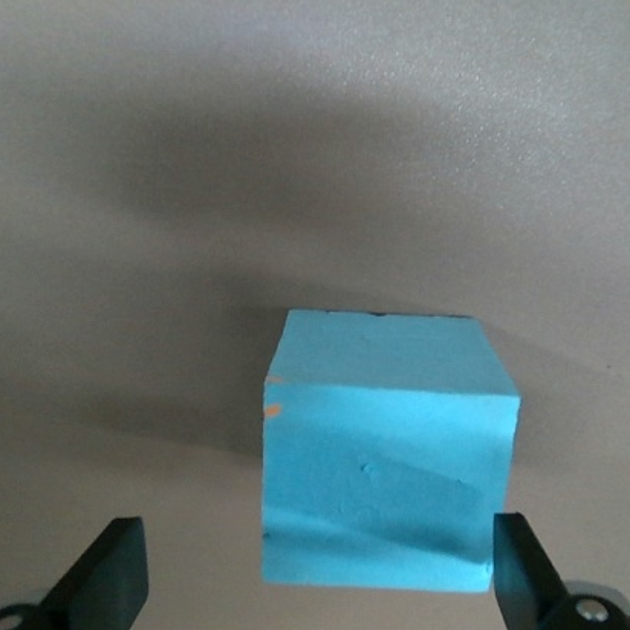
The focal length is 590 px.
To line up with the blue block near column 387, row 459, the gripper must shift right.
